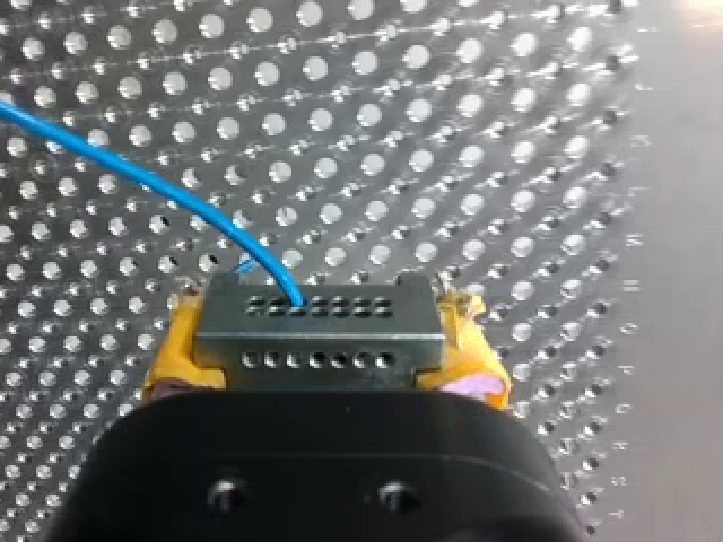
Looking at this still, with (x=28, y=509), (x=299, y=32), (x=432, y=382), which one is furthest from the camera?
(x=28, y=509)

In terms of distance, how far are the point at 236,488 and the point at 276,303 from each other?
0.189 ft

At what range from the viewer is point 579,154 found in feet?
0.910

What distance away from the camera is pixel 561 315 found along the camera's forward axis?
12.00 inches

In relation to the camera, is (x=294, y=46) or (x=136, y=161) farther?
(x=136, y=161)

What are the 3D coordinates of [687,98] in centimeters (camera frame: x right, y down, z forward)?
(12.2, -6.5, 26.5)

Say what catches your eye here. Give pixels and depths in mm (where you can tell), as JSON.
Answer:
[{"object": "grey connector", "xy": [319, 319], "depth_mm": 123}, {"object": "blue cable", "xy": [66, 141]}]

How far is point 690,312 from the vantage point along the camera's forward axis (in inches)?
11.72

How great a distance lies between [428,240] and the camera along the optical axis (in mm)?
298

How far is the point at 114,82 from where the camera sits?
286mm

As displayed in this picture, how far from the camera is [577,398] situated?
32.0 centimetres

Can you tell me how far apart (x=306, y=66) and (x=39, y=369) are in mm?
214

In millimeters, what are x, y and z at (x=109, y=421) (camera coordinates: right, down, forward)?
(-136, 81, 357)

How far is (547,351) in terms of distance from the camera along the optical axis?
312 millimetres

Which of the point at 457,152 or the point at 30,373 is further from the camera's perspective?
the point at 30,373

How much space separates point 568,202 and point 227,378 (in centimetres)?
20.2

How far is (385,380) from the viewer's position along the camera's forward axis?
123 millimetres

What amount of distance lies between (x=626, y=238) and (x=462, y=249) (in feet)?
0.218
